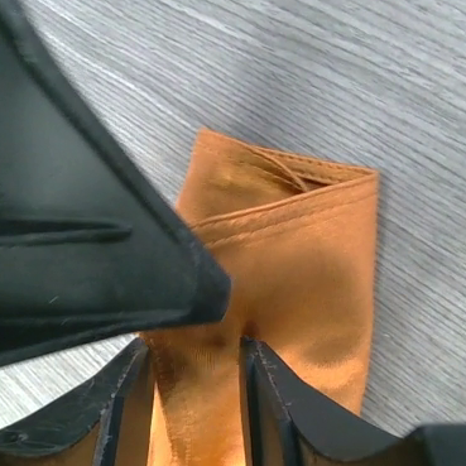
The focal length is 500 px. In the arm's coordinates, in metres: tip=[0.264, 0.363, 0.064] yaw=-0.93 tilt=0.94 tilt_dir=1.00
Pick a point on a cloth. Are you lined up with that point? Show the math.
Cloth: at (286, 221)
Where the gripper would land if lowered vertically: (201, 352)
Gap right in the image ≈ 0.023 m
Gap up in the image ≈ 0.040 m
Image right, in the arm's axes = (cos(yaw), sin(yaw)) = (cos(-0.93), sin(-0.93)) = (0.598, -0.802)
Image up, in the arm's axes = (-sin(yaw), cos(yaw)) = (0.802, 0.598)
Move = gap right * image right + gap up * image up = 0.023 * (0.598, -0.802) + 0.040 * (0.802, 0.598) = (0.046, 0.005) m
Goal = tip + move = (0.264, 0.363) + (0.046, 0.005) = (0.310, 0.368) m
Length of the move = sqrt(0.046^2 + 0.005^2) = 0.046 m
Lined up (within 0.02 m)? 0.046 >= 0.02, so no
